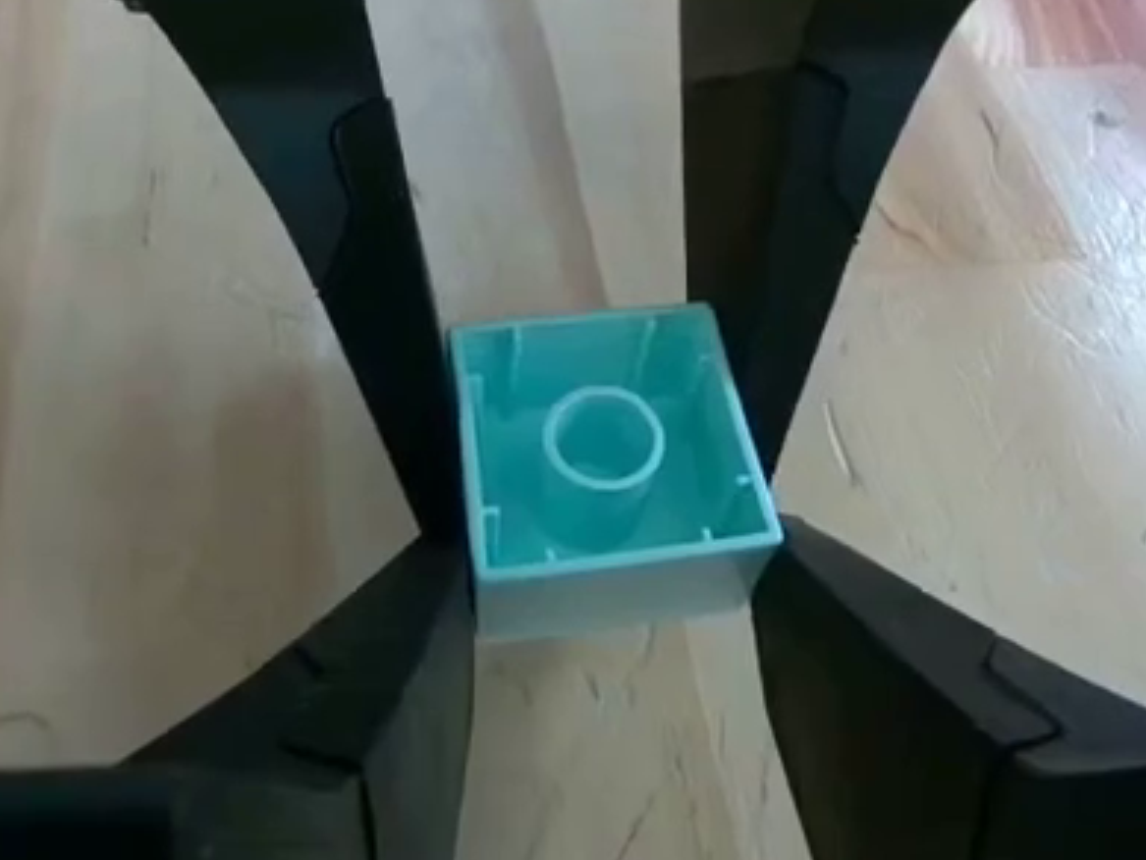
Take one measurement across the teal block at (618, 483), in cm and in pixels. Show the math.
True size ≈ 3.4 cm
Endpoints: (600, 314), (634, 621)
Apparent size = √((634 − 600)² + (621 − 314)²) = 309 px
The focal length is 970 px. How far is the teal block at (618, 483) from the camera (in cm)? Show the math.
Depth = focal length × true size / apparent size = 970 × 3.4 / 309 = 10.7 cm
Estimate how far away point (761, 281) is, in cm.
10.1
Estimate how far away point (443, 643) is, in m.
0.082
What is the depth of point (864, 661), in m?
0.076
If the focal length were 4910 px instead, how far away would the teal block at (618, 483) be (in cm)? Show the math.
Depth = focal length × true size / apparent size = 4910 × 3.4 / 309 = 54.0 cm
